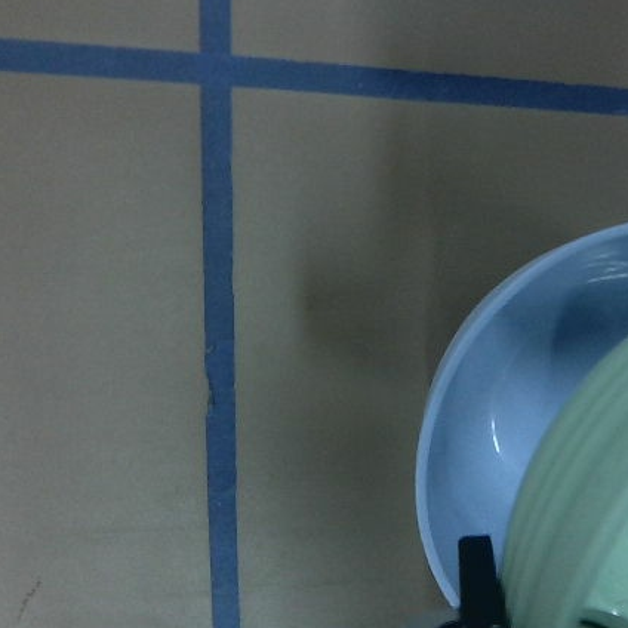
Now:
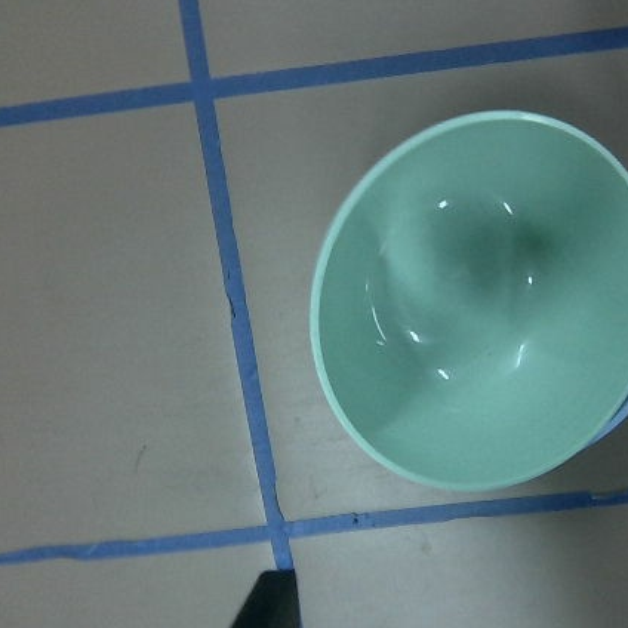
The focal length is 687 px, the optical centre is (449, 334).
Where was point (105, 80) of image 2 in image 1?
[56, 23]
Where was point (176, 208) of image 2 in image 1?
[147, 238]
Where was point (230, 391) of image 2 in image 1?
[189, 511]
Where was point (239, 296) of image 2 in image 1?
[225, 379]
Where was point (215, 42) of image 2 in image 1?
[249, 2]
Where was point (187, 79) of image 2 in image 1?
[193, 49]
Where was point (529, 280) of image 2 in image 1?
hidden
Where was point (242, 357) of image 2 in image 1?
[215, 465]
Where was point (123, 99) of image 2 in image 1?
[82, 59]
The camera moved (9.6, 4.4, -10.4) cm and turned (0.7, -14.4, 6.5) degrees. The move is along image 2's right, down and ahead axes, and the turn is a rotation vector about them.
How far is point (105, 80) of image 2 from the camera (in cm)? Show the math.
In image 1: (56, 23)
Lens distortion: small
With the camera's turn undone = (56, 23) rotated by (-0.7, 14.4, -6.5) degrees = (234, 97)
Parallax in x = 234 - 105 = 129 px
Pixels from centre = 234 - 449 = -215 px
Depth = (focal length * move right - pixels from centre * move ahead) / parallax = (687 * 9.6 - (-215) * (-10.4)) / 129 = (6595.2 - 2236) / 129 = 4359.2 / 129 = 33.8 cm
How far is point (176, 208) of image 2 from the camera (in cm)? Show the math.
In image 1: (147, 238)
Lens distortion: small
With the camera's turn undone = (147, 238) rotated by (-0.7, 14.4, -6.5) degrees = (329, 276)
Parallax in x = 329 - 176 = 153 px
Pixels from centre = 329 - 449 = -120 px
Depth = (focal length * move right - pixels from centre * move ahead) / parallax = (687 * 9.6 - (-120) * (-10.4)) / 153 = (6595.2 - 1248) / 153 = 5347.2 / 153 = 34.9 cm
